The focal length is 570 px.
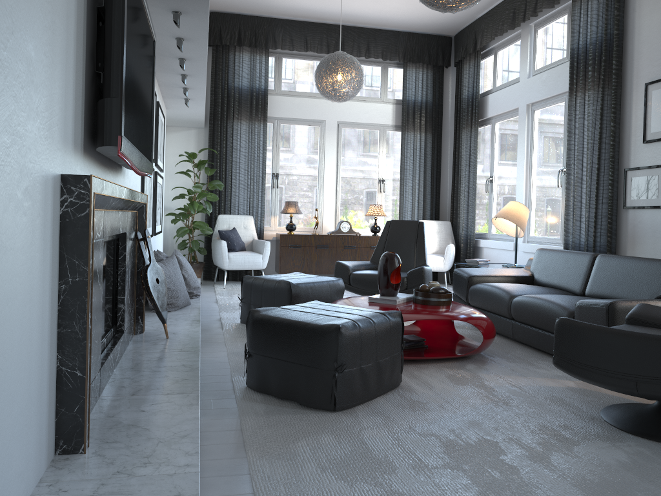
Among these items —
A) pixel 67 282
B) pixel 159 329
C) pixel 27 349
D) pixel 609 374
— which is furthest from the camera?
pixel 159 329

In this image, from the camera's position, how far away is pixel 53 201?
4.84ft

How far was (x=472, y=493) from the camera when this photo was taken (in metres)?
1.72

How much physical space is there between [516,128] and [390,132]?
1.80 meters

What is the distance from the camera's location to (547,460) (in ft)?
6.45

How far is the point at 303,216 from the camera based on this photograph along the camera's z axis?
742 cm

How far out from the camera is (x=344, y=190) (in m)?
7.54

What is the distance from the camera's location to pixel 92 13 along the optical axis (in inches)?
75.9

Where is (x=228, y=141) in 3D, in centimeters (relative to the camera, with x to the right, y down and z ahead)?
(-125, -103, 705)

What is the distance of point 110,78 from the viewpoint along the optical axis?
1.83 meters

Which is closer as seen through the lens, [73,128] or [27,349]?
[27,349]

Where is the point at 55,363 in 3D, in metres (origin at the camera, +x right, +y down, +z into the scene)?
(-0.74, 0.37, 1.54)

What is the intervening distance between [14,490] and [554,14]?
5984 millimetres

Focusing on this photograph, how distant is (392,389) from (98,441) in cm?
144

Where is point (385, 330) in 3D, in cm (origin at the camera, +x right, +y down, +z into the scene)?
(26, 49, 264)

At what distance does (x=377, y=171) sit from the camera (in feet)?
25.0

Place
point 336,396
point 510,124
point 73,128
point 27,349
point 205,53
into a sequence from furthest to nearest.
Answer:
point 510,124 → point 205,53 → point 336,396 → point 73,128 → point 27,349

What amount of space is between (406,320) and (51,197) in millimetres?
2147

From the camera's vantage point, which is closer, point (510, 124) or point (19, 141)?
point (19, 141)

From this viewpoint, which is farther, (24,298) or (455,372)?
(455,372)

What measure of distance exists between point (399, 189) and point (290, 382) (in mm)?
5290

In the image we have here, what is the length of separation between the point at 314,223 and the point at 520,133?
9.10ft

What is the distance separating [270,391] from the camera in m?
2.58
